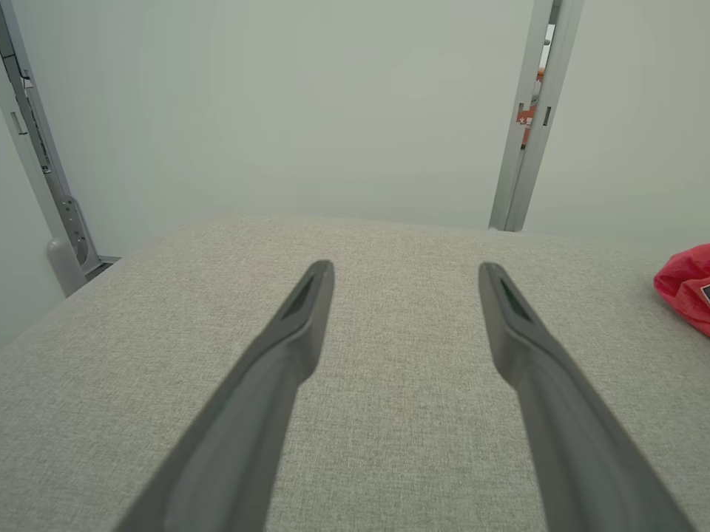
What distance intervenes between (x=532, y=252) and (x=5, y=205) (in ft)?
2.548

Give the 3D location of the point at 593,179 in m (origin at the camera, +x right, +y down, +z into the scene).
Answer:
(0.486, -0.176, 0.684)

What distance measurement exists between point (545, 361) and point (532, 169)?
73.6 cm

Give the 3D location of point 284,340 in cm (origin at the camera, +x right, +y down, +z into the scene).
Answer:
(-1.5, 1.6, 7.9)

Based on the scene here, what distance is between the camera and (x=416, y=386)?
24.8 centimetres

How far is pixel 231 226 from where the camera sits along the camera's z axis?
0.474 meters

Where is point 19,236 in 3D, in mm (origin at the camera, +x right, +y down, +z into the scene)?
(-545, -49, 615)

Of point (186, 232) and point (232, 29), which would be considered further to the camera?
point (232, 29)

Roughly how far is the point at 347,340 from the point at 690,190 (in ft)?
2.695

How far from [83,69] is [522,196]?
3.030 feet

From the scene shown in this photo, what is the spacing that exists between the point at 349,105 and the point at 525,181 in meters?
0.387

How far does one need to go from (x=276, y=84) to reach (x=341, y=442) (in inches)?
26.29

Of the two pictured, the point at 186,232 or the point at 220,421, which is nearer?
the point at 220,421

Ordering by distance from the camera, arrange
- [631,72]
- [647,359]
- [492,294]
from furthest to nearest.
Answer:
[631,72], [647,359], [492,294]

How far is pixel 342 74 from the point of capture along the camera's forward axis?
2.168ft

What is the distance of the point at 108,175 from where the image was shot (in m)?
0.846

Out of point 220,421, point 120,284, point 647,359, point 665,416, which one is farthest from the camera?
point 120,284

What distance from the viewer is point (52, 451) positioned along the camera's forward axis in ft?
0.729

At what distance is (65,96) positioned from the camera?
2.502 feet

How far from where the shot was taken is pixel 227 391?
0.069 m

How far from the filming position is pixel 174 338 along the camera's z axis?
29.5 cm

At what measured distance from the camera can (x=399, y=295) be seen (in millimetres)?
330
